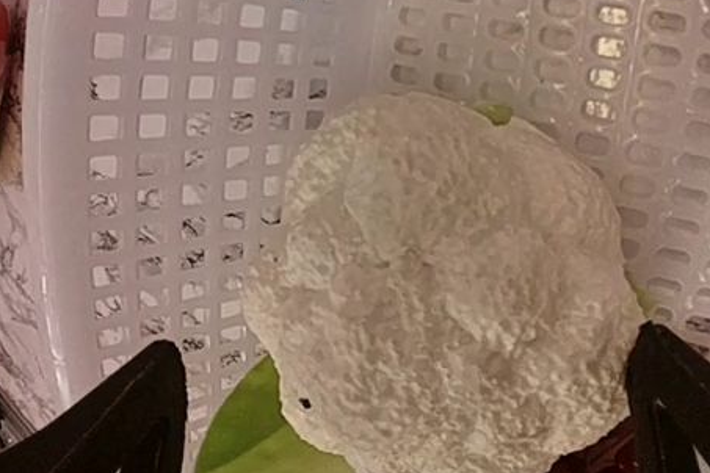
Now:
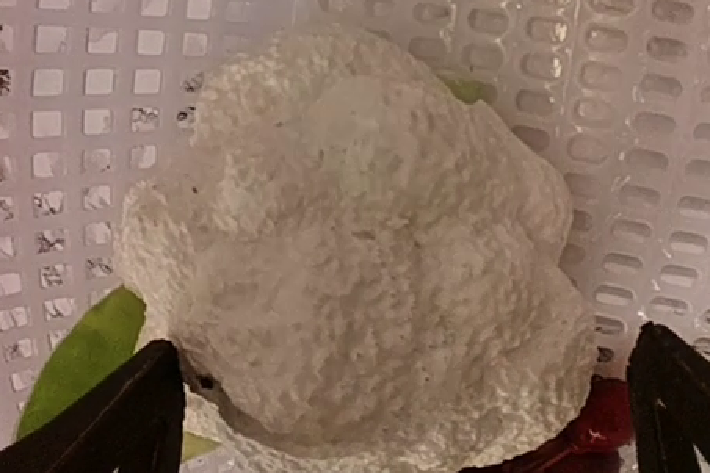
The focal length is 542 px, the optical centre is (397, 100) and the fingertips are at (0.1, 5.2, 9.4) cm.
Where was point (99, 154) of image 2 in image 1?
[198, 151]
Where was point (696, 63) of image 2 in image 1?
out of view
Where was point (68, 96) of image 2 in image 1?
[173, 100]
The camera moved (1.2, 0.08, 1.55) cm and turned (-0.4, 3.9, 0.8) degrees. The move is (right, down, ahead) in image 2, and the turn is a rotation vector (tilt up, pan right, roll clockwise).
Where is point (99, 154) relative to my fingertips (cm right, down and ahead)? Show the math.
In image 1: (198, 151)
Lens distortion: too large to triangulate
Depth ≈ 12.7 cm
Right of the camera ≈ -7.8 cm
Down from the camera ≈ 1.4 cm
From the fingertips = (right, down, depth) - fingertips = (-7.8, 1.4, 12.7) - (0.1, 5.2, 9.4) = (-7.9, -3.8, 3.3) cm
Between the fingers? no
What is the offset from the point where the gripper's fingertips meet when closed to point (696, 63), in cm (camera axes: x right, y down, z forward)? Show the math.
In image 1: out of view, so can't triangulate
Depth ≈ 12.1 cm
Right of the camera ≈ 7.5 cm
Down from the camera ≈ -0.9 cm
From the fingertips = (right, down, depth) - fingertips = (7.5, -0.9, 12.1) - (0.1, 5.2, 9.4) = (7.4, -6.1, 2.7) cm
Between the fingers? no
